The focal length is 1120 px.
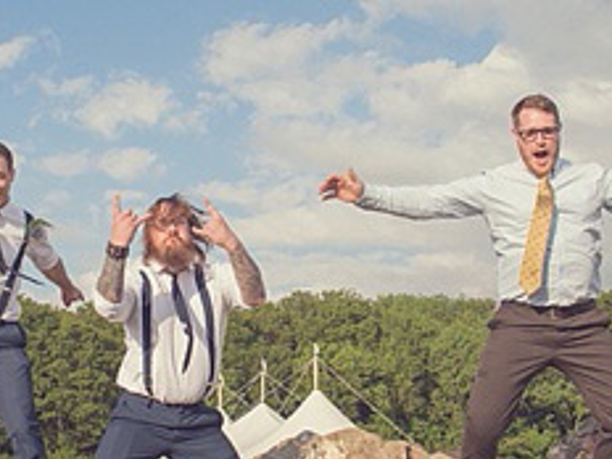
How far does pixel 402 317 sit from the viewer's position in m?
77.3

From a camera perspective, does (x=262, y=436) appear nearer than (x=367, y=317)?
Yes

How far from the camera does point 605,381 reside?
6.78 metres

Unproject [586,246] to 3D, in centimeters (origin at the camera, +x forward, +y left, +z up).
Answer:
(687, -170, -11)

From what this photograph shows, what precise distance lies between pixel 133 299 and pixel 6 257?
1292mm

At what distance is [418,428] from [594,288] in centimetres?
6729

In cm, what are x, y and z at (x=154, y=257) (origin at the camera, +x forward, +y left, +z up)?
(668, 91, -17)

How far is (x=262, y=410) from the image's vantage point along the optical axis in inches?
1260

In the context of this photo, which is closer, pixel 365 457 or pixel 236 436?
pixel 365 457

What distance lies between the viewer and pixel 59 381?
223ft

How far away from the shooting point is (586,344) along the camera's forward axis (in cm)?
680

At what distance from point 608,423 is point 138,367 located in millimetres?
2883

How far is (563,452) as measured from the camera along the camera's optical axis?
956 cm

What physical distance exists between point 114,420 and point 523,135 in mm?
3036

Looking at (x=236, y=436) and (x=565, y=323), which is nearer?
(x=565, y=323)

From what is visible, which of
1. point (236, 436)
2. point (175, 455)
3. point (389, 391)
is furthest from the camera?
point (389, 391)

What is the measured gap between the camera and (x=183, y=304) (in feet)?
21.7

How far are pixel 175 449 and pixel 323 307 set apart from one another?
7308cm

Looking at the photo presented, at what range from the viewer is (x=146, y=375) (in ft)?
21.1

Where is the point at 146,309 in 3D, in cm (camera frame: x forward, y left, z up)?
(658, 95, -48)

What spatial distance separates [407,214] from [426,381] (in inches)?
2680

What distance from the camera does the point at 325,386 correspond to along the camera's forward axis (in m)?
72.9

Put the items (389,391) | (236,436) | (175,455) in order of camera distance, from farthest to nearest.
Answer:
(389,391) > (236,436) > (175,455)
